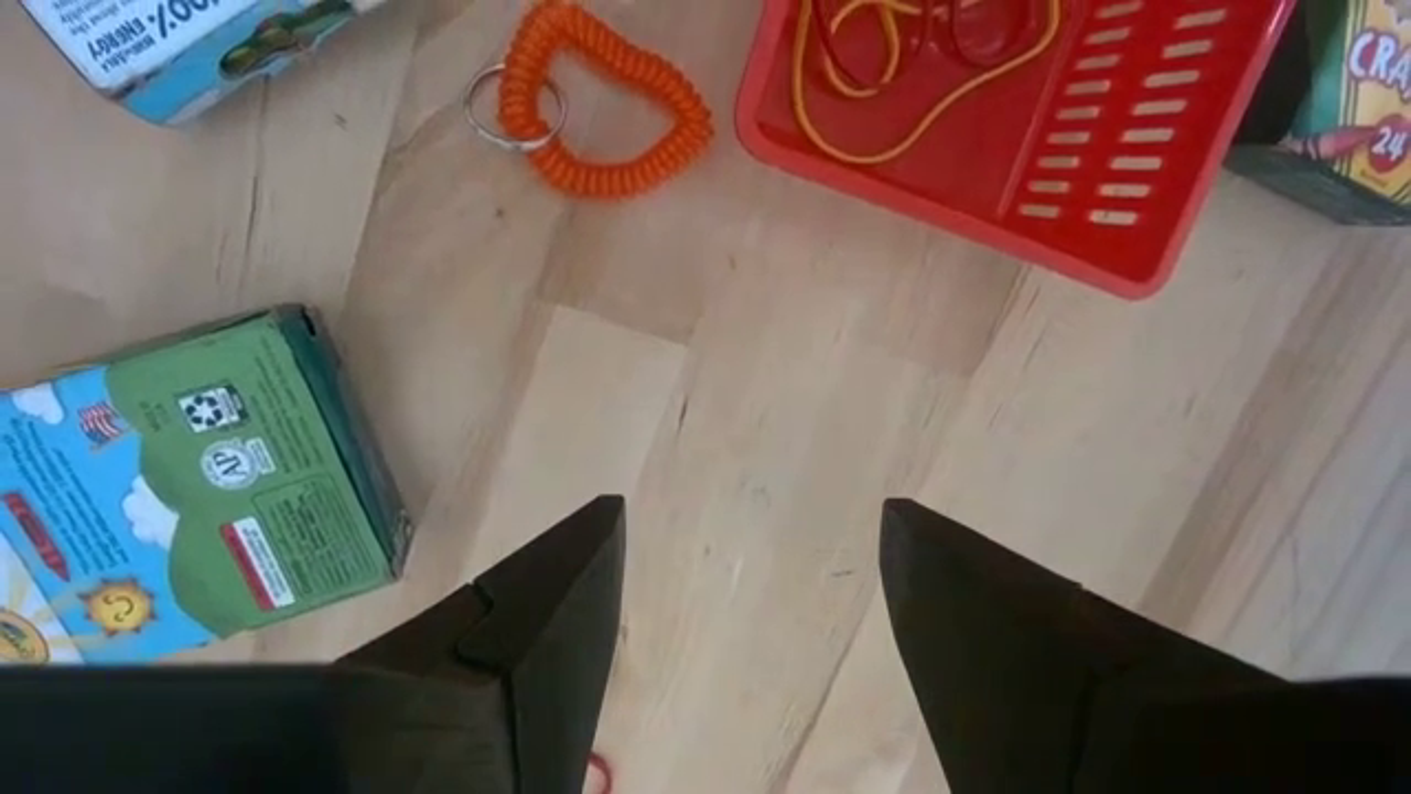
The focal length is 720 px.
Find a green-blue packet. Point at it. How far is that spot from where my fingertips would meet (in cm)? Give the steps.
Where the fingertips would meet: at (766, 524), depth ~ 10.9 cm
Green-blue packet: at (190, 486), depth ~ 16.8 cm
Forward = object depth - fingertip depth = 16.8 - 10.9 = 5.9 cm
Right of the fingertips ~ -13.0 cm
Down from the fingertips ~ 0.1 cm
Straight-line distance = sqrt(forward**2 + right**2 + down**2) = sqrt(5.9**2 + (-13.0)**2 + 0.1**2) = 14.3 cm
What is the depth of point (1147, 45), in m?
0.185
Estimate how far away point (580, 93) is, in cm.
18.7
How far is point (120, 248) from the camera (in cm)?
17.6
